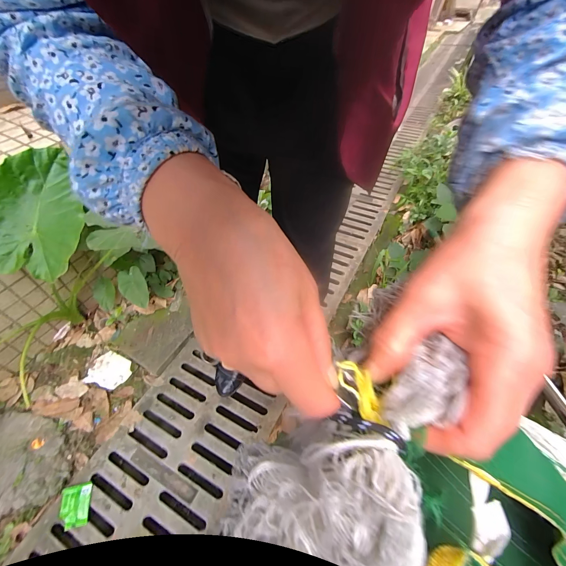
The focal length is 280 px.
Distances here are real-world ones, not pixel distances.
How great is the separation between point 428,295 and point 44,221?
84.4cm

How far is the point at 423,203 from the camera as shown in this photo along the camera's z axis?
1344mm

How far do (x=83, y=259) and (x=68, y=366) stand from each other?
12.54 inches

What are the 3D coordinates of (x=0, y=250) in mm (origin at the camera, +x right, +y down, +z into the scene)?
(-627, -73, 631)

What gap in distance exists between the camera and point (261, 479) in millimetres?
162

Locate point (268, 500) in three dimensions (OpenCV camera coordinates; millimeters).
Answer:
(-8, 114, 149)

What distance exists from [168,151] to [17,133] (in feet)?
2.863

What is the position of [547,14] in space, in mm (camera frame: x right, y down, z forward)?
(169, -172, 182)

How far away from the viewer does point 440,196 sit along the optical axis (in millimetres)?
934

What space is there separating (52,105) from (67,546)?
0.894 meters

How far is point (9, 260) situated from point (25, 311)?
0.680 feet

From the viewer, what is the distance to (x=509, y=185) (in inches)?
5.96

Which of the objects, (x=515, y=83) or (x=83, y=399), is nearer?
(x=515, y=83)

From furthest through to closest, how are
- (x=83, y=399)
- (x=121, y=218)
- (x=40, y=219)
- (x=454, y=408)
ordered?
(x=83, y=399) > (x=40, y=219) > (x=121, y=218) > (x=454, y=408)

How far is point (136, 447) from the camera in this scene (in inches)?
29.15

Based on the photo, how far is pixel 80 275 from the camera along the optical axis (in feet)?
2.796

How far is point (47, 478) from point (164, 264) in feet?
2.170

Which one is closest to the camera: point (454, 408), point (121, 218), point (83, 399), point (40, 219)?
point (454, 408)

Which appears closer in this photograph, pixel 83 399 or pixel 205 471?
pixel 205 471

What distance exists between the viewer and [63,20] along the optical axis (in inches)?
7.08

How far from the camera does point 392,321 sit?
15.4cm

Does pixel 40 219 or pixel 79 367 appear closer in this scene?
pixel 40 219

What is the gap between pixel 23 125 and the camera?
0.728 metres
